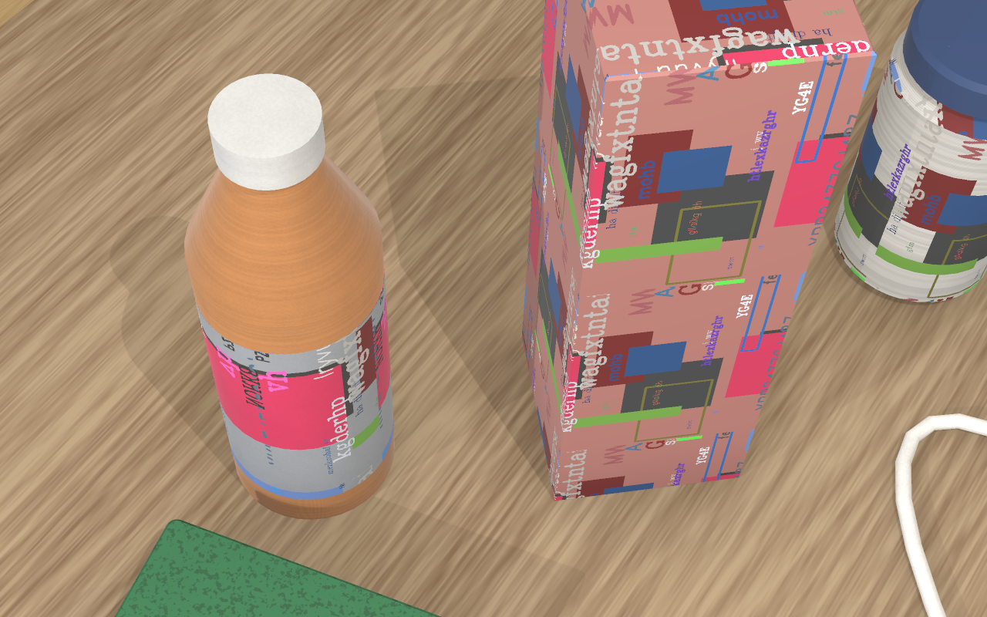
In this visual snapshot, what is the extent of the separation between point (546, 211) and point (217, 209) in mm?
109

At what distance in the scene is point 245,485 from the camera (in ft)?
1.722

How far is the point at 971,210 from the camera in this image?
1.734 ft

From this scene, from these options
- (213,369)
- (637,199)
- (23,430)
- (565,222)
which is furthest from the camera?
(23,430)

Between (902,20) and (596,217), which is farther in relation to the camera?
(902,20)

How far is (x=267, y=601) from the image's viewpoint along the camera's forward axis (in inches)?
18.78

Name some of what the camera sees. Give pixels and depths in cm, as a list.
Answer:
- bottle (292, 305): 41.9 cm

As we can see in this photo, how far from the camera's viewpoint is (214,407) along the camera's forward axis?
0.547 m

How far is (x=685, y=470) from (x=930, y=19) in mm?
174

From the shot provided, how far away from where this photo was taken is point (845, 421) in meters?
0.550

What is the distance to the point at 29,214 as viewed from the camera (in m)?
0.596

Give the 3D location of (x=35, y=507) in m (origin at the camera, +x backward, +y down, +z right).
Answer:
(-0.522, 0.070, -0.160)

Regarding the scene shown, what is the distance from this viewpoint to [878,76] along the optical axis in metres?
0.651

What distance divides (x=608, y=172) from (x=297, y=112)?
0.276ft

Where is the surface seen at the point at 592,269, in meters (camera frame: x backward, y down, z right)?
(-0.416, -0.011, 0.028)

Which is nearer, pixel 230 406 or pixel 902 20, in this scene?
pixel 230 406

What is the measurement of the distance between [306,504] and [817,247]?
22.9 cm

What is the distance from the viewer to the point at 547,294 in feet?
1.604
